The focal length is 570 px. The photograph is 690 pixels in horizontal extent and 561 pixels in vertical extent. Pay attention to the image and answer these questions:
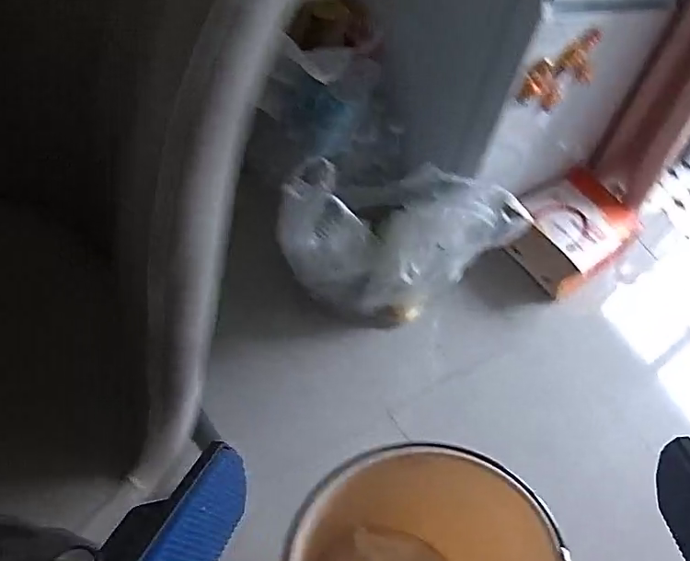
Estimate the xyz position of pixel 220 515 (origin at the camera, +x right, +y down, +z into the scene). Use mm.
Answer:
(-27, 47, 107)

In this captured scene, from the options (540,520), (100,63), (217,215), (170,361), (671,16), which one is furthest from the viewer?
(671,16)

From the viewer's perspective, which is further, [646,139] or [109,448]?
[646,139]

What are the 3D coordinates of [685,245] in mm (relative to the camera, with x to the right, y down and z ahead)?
(878, -98, 1279)

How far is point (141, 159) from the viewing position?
10.16 inches

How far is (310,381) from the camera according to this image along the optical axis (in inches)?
36.96

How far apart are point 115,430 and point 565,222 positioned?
0.965 m

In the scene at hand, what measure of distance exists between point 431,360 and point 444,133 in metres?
0.405

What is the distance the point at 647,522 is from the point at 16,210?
1.074 meters

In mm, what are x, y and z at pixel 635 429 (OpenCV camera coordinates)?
(550, 289, 959)

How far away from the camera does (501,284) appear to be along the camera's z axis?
1.118m

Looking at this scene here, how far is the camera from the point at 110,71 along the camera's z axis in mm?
357

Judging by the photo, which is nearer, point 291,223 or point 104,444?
point 104,444

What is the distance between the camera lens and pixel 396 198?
0.945 metres

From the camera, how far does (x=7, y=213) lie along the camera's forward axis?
515mm

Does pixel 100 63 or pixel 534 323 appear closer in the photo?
pixel 100 63

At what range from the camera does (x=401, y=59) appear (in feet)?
3.231

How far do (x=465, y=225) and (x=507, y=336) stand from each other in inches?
11.25

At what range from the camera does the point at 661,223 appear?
1.311 metres

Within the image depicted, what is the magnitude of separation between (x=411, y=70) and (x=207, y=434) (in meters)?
0.708

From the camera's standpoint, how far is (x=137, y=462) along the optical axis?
39.9 cm

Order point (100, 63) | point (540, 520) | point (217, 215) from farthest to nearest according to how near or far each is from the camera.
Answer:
point (540, 520)
point (100, 63)
point (217, 215)

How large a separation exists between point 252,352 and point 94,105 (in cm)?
61.1
